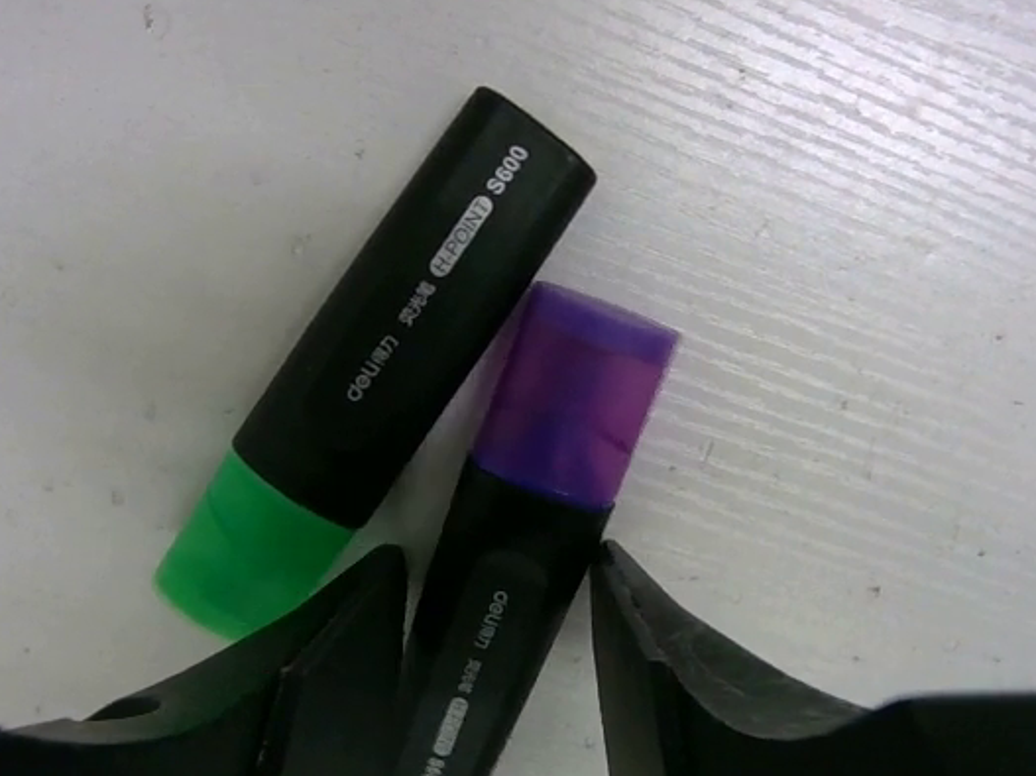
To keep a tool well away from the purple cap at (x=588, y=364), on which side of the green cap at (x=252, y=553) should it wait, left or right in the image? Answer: left
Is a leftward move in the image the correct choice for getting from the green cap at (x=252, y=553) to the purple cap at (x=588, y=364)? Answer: no
